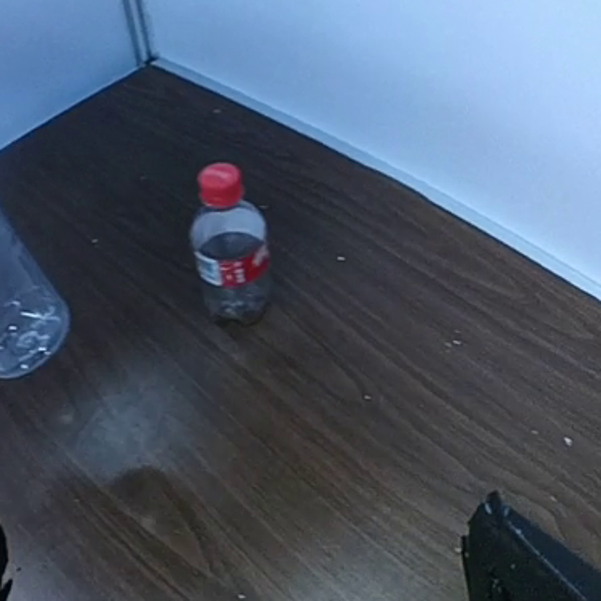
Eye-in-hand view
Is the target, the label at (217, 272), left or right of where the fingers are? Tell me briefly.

Pretty sure it's left.

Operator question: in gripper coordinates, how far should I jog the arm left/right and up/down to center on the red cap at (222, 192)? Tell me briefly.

Move the gripper 0.7 centimeters left and 2.9 centimeters down.

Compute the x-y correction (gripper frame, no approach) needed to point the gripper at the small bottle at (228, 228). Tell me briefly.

The gripper should go 0.2 centimeters left and 6.3 centimeters down.

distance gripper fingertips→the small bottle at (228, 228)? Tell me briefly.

Around 33.3 centimeters to the small bottle at (228, 228).

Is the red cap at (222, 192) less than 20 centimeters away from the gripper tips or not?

nope

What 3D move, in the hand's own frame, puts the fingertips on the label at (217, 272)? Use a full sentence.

Move the gripper 1.1 centimeters left, 10.0 centimeters down and 33.0 centimeters forward.

